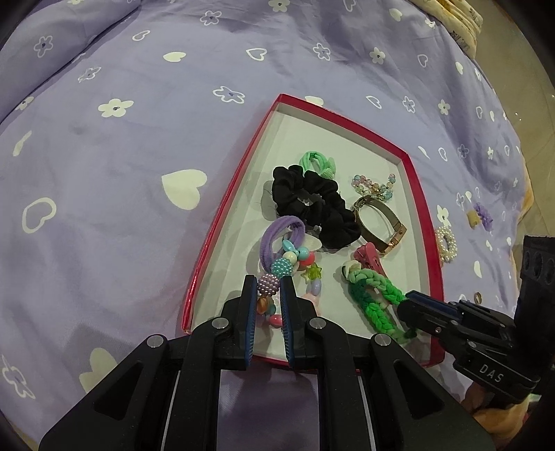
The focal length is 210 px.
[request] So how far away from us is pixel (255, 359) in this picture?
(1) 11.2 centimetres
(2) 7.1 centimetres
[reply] (1) 11.2 centimetres
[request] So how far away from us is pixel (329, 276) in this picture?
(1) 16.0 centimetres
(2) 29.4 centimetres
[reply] (1) 16.0 centimetres
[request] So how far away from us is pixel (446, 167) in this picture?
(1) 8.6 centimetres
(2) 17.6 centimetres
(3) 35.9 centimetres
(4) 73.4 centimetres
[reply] (3) 35.9 centimetres
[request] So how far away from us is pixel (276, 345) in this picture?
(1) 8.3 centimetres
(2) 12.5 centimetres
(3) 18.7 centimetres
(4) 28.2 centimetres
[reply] (2) 12.5 centimetres
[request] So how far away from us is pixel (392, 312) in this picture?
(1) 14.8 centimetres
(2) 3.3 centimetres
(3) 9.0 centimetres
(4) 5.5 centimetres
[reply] (1) 14.8 centimetres
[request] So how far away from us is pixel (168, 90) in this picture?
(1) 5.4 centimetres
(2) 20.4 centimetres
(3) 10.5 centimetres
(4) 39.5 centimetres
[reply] (2) 20.4 centimetres
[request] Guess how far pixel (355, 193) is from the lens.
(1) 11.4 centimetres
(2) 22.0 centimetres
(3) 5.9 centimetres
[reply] (2) 22.0 centimetres
